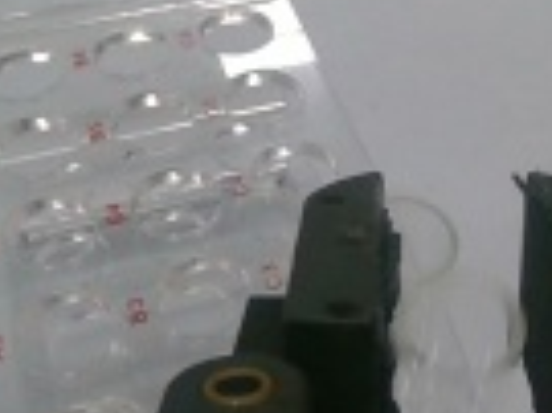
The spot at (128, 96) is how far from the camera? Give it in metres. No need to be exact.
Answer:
Around 0.20 m.
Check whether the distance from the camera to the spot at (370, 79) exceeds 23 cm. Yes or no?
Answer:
Yes.
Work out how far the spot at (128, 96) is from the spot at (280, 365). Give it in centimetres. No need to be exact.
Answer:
Just about 13 cm.
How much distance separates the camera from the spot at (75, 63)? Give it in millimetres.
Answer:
The depth is 205 mm.
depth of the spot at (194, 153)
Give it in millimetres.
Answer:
Depth: 184 mm.
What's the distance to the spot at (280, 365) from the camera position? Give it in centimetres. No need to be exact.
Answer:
Somewhere near 7 cm.
